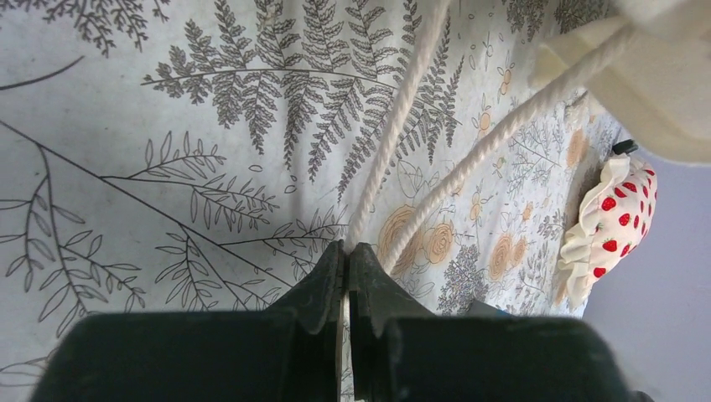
Question: Depth comparison between the spot at pixel (175, 139) and the spot at pixel (500, 294): which is farther?
Answer: The spot at pixel (500, 294).

Question: Depth comparison between the spot at pixel (685, 207) and the spot at pixel (90, 322): which is farther?
Answer: The spot at pixel (685, 207).

Question: Depth comparison between the spot at pixel (63, 199) and the spot at pixel (267, 86): which is farther?
Answer: The spot at pixel (267, 86).

Question: Depth reading at the spot at pixel (220, 167)?
Answer: 114 mm.

